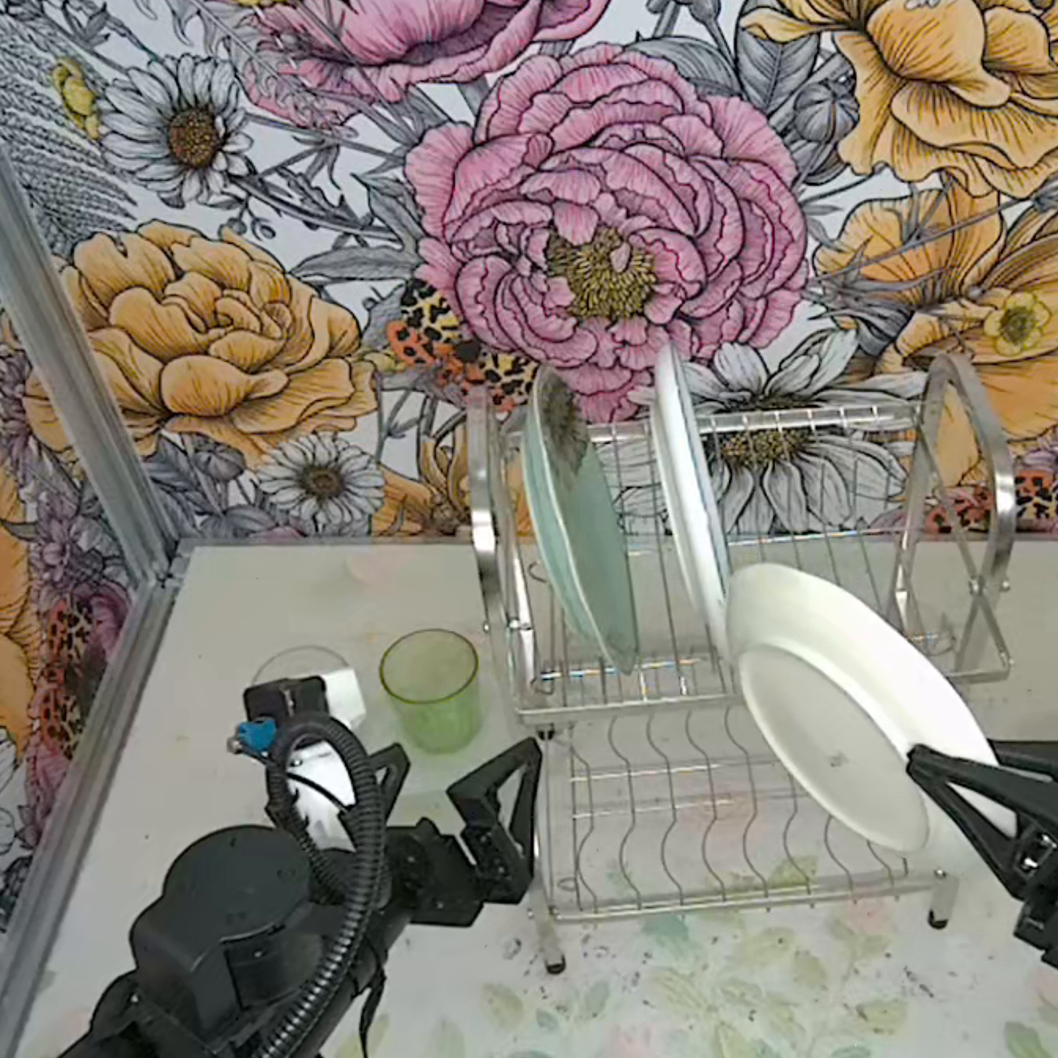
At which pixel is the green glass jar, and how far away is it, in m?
(432, 676), 1.056 m
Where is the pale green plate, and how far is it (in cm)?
(575, 518), 84.6 cm
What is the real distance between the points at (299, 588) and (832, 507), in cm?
55.2
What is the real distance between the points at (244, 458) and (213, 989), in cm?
84.2
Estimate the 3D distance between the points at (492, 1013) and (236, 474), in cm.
62.4
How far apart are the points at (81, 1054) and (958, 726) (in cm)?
39.3
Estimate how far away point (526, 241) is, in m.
1.02
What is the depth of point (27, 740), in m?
1.04
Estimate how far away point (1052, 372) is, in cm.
112.6
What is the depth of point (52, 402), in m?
1.09
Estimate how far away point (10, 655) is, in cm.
102.5
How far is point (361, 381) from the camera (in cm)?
112.7
